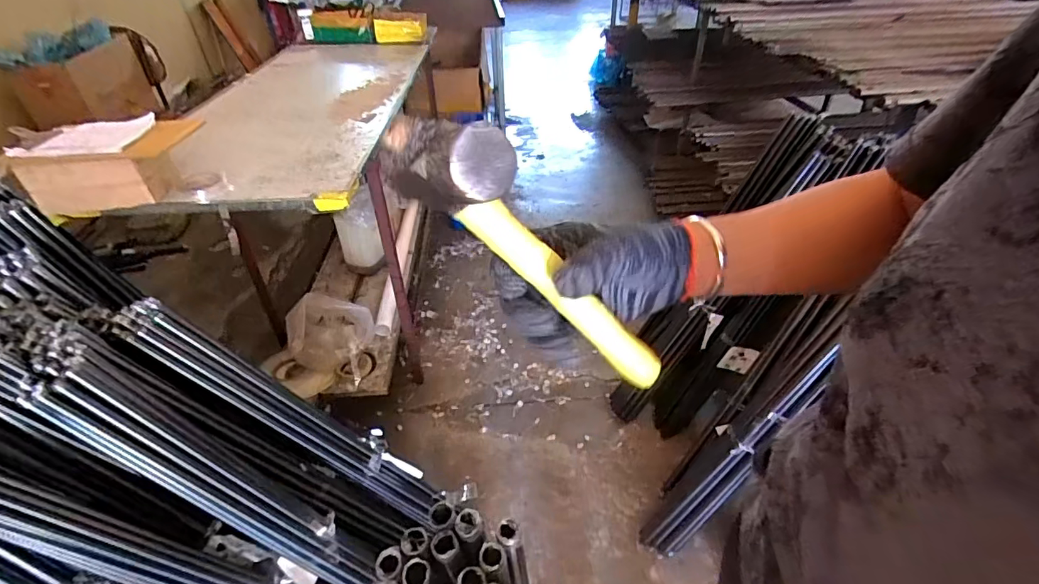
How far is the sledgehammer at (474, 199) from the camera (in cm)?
30.0
